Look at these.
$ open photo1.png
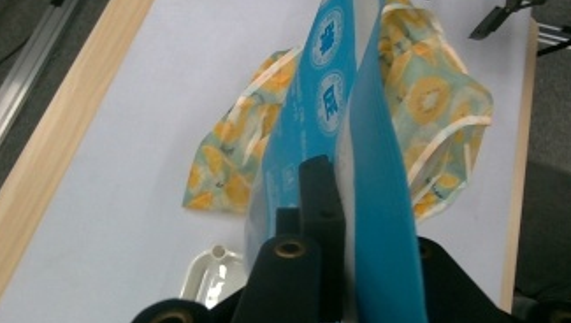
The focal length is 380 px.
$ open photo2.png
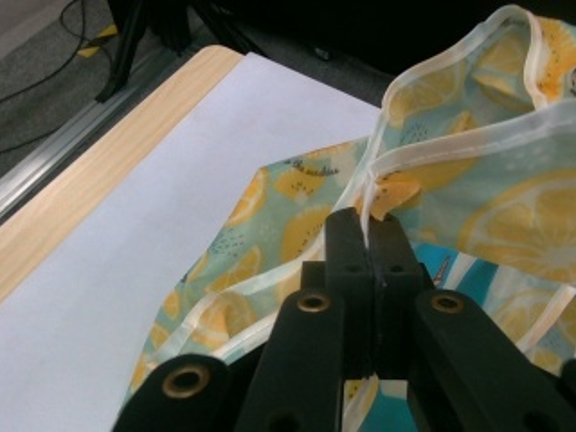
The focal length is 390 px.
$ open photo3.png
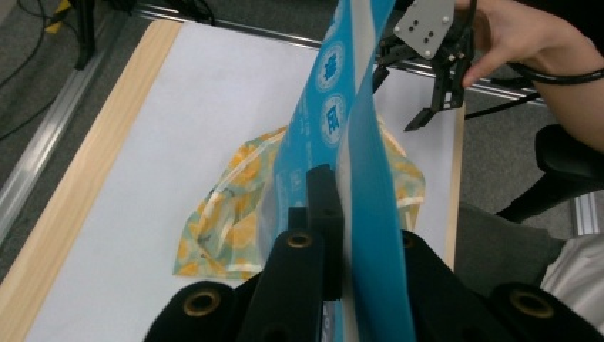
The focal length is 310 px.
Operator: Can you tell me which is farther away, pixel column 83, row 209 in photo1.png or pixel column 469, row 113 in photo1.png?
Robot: Pixel column 83, row 209 in photo1.png is the farther one.
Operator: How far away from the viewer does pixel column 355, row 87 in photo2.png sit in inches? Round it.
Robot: 54 in, roughly.
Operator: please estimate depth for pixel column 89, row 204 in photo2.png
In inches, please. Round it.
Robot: 16 in or so.
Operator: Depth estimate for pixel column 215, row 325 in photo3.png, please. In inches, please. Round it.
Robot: The camera is 2 in from pixel column 215, row 325 in photo3.png.
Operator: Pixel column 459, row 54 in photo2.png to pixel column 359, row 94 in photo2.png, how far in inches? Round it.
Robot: roughly 51 in
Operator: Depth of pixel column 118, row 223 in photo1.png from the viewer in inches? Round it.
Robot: Its depth is about 16 in.
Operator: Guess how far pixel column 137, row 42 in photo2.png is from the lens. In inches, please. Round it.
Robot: Around 50 in.
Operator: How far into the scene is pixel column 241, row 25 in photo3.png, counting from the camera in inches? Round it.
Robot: About 52 in.
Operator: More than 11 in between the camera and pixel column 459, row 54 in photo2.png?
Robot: No
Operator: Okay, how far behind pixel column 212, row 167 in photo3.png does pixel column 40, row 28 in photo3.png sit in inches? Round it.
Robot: 32 in behind.
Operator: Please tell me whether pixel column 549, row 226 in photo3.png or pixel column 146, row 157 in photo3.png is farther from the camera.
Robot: pixel column 549, row 226 in photo3.png
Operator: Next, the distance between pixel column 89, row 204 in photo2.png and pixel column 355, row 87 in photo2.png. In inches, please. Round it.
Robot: 46 in
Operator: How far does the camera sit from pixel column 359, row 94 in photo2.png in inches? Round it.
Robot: Pixel column 359, row 94 in photo2.png sits about 54 in away.
